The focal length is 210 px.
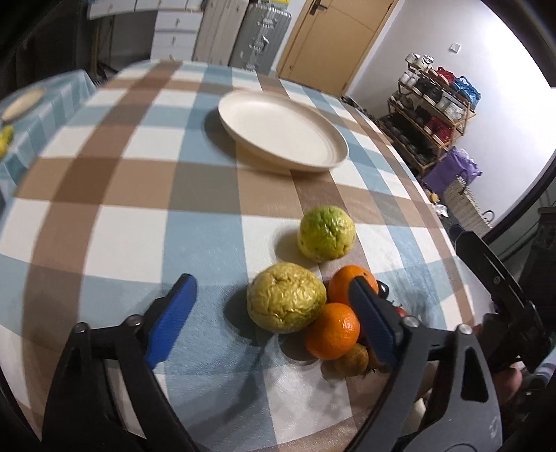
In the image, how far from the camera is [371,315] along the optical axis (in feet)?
0.255

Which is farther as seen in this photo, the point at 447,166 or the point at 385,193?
the point at 447,166

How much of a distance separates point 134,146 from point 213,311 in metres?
0.194

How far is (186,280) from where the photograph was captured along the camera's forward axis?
100 mm

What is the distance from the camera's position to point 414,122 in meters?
1.301

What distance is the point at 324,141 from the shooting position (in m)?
0.327

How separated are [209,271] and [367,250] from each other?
168 mm

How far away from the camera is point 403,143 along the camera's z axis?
1.417 metres

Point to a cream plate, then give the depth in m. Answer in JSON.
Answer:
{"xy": [284, 132], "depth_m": 0.304}

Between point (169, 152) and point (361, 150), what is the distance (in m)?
0.342

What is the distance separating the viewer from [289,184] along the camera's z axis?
0.239 m

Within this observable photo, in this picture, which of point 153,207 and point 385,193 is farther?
point 385,193

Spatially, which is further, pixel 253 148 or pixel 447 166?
pixel 447 166

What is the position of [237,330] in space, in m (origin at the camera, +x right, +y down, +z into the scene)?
(-0.024, 0.078, 0.132)

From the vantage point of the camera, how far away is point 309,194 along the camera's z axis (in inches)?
9.50

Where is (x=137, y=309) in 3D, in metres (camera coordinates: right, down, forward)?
(-0.091, 0.062, 0.114)

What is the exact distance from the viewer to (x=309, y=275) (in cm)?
13.1

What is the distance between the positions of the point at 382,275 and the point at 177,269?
20.4cm
